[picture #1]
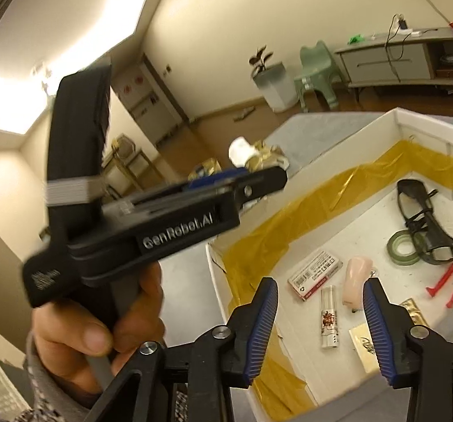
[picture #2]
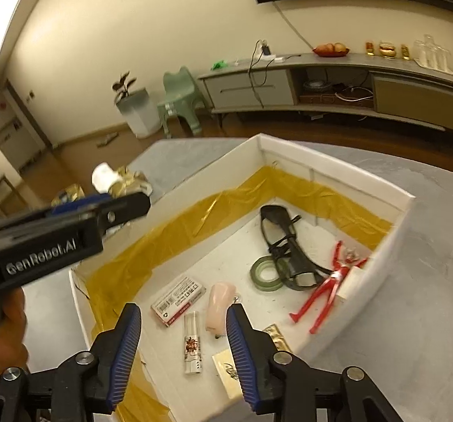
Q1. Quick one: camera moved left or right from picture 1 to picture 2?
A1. right

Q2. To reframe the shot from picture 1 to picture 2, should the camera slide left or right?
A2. right

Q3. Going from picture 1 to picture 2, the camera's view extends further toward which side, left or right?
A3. right

